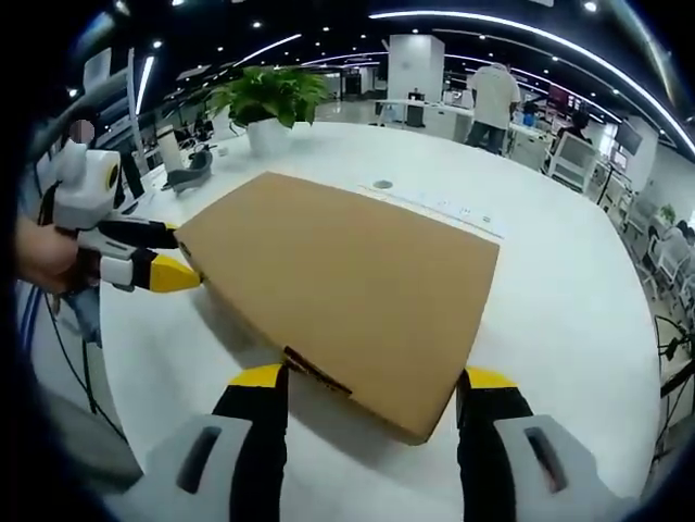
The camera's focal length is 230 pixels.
pixel <433, 386> depth (from camera): 8.9 centimeters.
closer to viewer pixel <388, 289> vs pixel <276, 201>: Pixel <388, 289>.
depth margin pixel <185, 186> over pixel <305, 327>: 35.9 centimeters.
pixel <305, 327> ↔ pixel <433, 386> distance: 6.8 centimeters.
pixel <470, 294>/pixel <222, 258> farther from lens: Pixel <222, 258>.
spatial distance pixel <185, 186> to pixel <388, 289>: 66.8 centimeters.
